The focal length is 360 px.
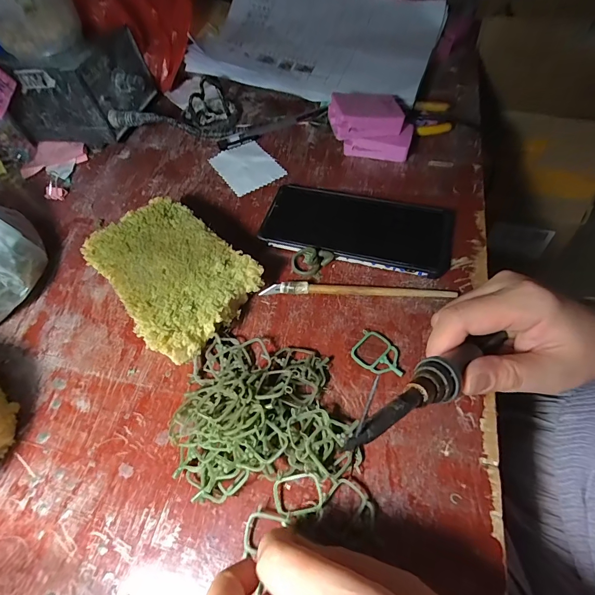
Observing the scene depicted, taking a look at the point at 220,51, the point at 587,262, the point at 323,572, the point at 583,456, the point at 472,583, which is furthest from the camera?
the point at 587,262

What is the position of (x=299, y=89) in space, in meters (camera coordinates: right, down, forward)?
(0.003, -0.260, 0.454)

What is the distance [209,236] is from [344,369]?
14.7 cm

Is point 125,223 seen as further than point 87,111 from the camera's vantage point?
No

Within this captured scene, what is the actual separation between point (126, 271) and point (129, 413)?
0.341 ft

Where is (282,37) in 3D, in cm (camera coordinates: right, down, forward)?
(-2.1, -37.3, 52.1)

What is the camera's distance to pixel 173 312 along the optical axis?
26.0 centimetres

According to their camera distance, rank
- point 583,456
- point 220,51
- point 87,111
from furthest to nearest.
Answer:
point 220,51 → point 87,111 → point 583,456

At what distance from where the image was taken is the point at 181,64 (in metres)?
0.494

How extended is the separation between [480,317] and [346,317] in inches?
4.11

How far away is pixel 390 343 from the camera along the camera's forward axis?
273 millimetres

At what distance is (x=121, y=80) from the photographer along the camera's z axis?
0.419 metres

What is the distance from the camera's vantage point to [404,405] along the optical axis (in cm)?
16.0

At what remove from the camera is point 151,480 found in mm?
232

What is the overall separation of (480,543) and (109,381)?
26.2 centimetres

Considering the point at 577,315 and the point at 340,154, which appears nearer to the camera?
the point at 577,315

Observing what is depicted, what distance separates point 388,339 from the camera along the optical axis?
275 mm

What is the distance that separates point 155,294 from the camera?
26.5cm

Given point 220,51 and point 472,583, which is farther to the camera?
point 220,51

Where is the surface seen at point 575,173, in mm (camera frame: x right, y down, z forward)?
(442, -197, 579)

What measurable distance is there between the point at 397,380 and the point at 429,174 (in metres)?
0.235

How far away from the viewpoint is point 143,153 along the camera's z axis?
43.9 cm

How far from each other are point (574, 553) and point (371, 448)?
0.162 m
